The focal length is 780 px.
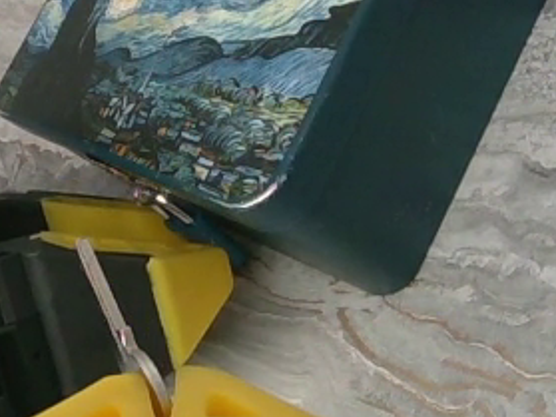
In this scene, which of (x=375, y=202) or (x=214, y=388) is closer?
(x=214, y=388)

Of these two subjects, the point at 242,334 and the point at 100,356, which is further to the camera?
the point at 242,334

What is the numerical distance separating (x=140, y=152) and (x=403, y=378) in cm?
10.2

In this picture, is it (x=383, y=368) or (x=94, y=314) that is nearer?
(x=94, y=314)

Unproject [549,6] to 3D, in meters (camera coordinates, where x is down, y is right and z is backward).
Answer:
(-0.066, 0.087, -0.264)

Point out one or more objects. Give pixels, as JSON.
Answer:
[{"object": "thin silvery key", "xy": [106, 296]}]

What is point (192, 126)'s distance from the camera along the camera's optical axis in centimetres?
21.9

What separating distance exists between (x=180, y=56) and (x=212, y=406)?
16.5 cm

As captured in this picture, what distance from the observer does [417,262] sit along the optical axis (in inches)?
9.95

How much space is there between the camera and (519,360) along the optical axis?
8.93 inches

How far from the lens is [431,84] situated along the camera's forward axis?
229 mm

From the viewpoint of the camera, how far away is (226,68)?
0.219 m

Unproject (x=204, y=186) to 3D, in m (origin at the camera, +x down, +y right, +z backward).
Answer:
(-0.006, -0.020, -0.207)

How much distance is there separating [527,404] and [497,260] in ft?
0.134

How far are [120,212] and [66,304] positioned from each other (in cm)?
5.0

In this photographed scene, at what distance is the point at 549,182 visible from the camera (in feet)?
0.792

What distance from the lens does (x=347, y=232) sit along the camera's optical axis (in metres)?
0.220

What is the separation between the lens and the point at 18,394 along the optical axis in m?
0.201
